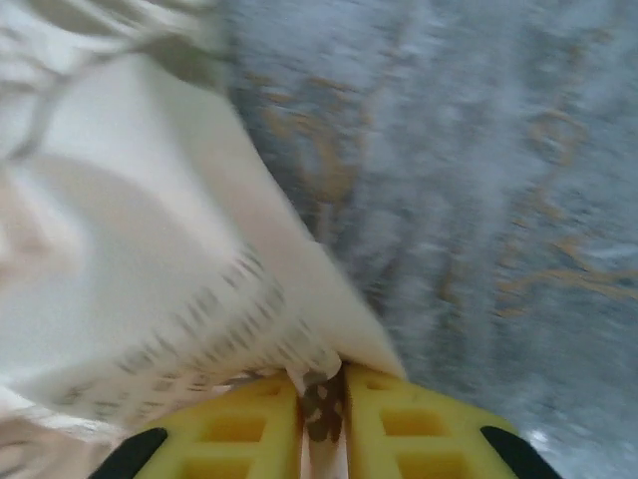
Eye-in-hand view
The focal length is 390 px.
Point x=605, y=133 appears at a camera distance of 8.0 cm.
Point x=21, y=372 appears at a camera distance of 7.7 cm.
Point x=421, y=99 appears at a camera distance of 8.6 cm.
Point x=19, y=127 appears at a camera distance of 9.3 cm.
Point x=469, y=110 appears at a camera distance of 8.5 cm.
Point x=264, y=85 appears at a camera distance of 9.3 cm.
